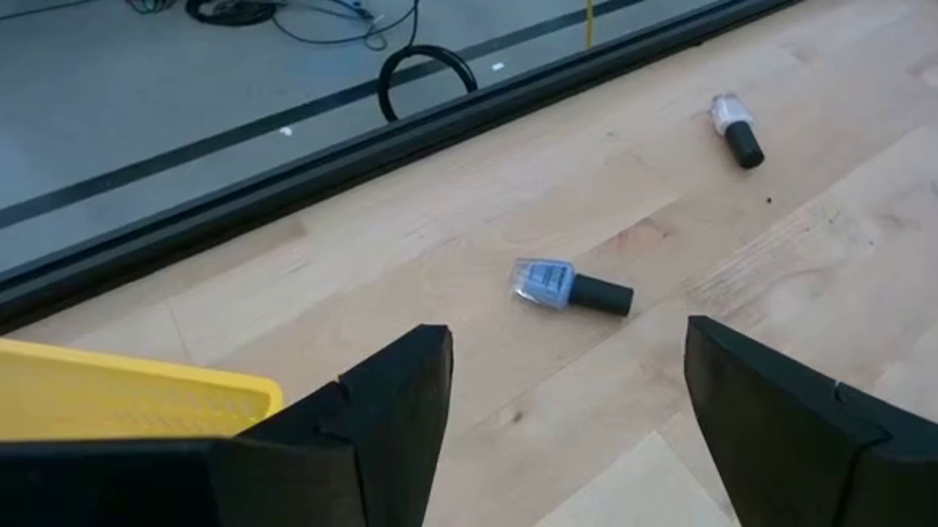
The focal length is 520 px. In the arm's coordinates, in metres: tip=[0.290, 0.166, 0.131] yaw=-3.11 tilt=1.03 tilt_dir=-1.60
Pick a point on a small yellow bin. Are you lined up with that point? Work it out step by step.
Small yellow bin: pixel (76, 396)
Where the gripper would land if lowered vertically: (512, 495)
Error right in the picture ~ -0.171 m
Error up in the picture ~ 0.025 m
Picture right, in the arm's axes = (cos(yaw), sin(yaw)) = (cos(-3.11), sin(-3.11)) = (-1.000, -0.032)
Picture up, in the arm's axes = (-sin(yaw), cos(yaw)) = (0.032, -1.000)
Move = error right * picture right + error up * picture up = -0.171 * (-1.000, -0.032) + 0.025 * (0.032, -1.000) = (0.172, -0.020) m
Goal = tip + move = (0.290, 0.166) + (0.172, -0.020) = (0.462, 0.146) m
Distance to move = sqrt(0.172**2 + (-0.020)**2) = 0.173 m
Lined up (within 0.02 m)? 0.173 >= 0.02, so no
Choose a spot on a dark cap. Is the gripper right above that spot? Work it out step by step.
Dark cap: pixel (598, 294)
Where the gripper would land if lowered vertically: (512, 495)
Error right in the picture ~ 0.042 m
Error up in the picture ~ 0.092 m
Picture right, in the arm's axes = (cos(yaw), sin(yaw)) = (cos(-3.11), sin(-3.11)) = (-1.000, -0.032)
Picture up, in the arm's axes = (-sin(yaw), cos(yaw)) = (0.032, -1.000)
Move = error right * picture right + error up * picture up = 0.042 * (-1.000, -0.032) + 0.092 * (0.032, -1.000) = (-0.039, -0.093) m
Goal = tip + move = (0.290, 0.166) + (-0.039, -0.093) = (0.251, 0.073) m
Distance to move = sqrt((-0.039)**2 + (-0.093)**2) = 0.101 m
Lined up (within 0.02 m)? 0.101 >= 0.02, so no
